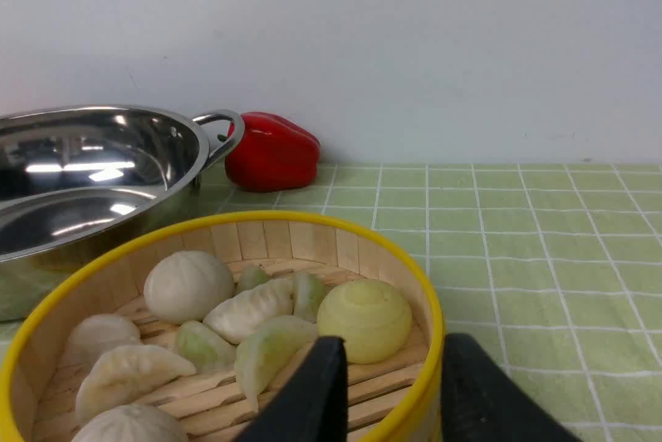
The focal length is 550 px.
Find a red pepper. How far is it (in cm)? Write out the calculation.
Location: (273, 158)
Opposite edges: (261, 192), (287, 120)
Apparent span = √((287 − 261)² + (192 − 120)²) = 77 px
Physical span ≈ 7.4 cm
Depth = focal length × physical span / apparent span = 550 × 7.4 / 77 = 52.9 cm
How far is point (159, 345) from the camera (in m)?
0.34
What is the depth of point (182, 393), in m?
0.31
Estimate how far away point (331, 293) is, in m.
0.33
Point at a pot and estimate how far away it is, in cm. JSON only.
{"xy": [85, 170], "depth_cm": 54.9}
